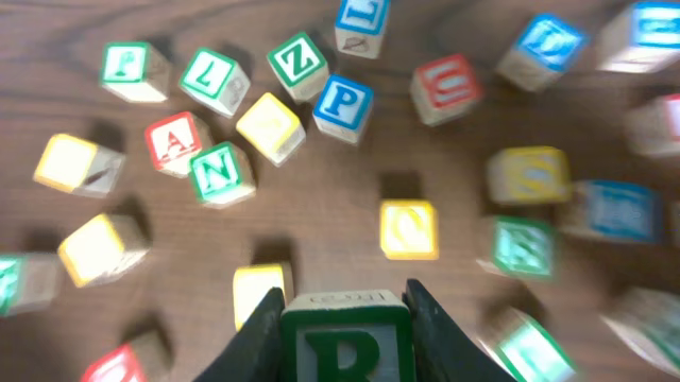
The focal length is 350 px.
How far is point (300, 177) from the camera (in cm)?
24.1
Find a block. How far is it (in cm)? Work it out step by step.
Pixel: (345, 328)
Edges: (282, 336), (411, 336)
Apparent span = 411 - 282 = 129 px
Real span ≈ 2.9 cm
Distance = focal length × real span / apparent span = 350 × 2.9 / 129 = 7.9 cm
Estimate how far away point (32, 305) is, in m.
0.226
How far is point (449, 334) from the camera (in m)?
0.065
